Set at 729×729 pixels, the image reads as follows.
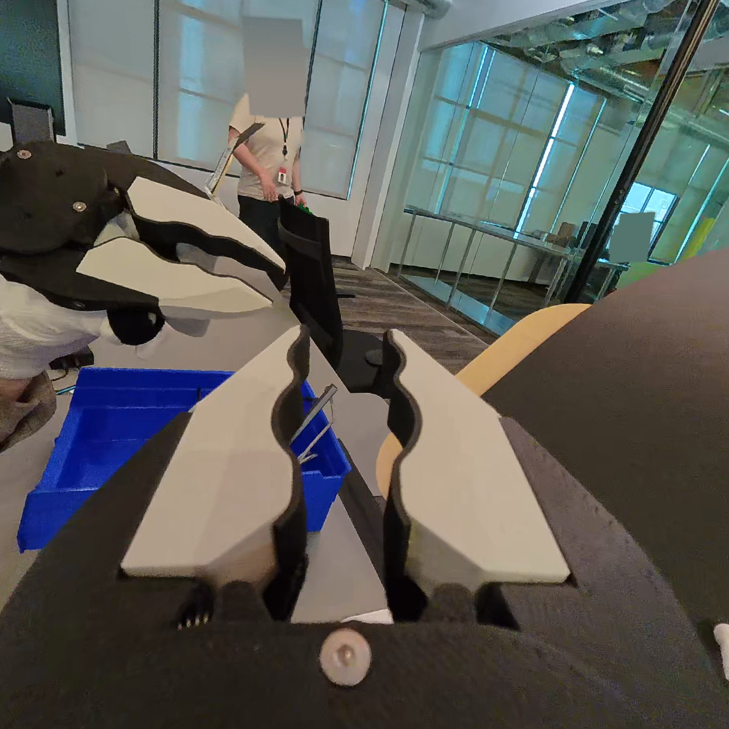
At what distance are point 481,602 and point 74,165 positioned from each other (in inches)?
10.41

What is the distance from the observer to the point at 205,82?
4.26 meters

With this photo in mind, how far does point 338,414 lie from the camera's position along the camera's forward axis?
72.2 cm

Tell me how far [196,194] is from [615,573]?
0.809 ft

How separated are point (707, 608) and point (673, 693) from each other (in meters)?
0.22

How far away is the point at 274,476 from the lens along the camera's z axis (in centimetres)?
7.7

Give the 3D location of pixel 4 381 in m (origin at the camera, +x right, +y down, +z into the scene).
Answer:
(-0.241, 0.011, 0.263)

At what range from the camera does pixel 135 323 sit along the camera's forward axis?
21.5 centimetres

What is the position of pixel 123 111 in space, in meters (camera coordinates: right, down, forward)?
(-2.431, -2.531, 4.077)

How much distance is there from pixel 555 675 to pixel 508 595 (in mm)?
12

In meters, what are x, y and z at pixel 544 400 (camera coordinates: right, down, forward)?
(0.134, 0.028, 0.317)

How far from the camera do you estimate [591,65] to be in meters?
4.70

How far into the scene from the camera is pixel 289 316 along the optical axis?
4.142 feet

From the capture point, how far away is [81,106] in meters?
3.93

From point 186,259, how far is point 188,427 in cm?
19.2

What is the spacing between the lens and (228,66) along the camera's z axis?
427.8cm

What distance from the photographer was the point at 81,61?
3785mm
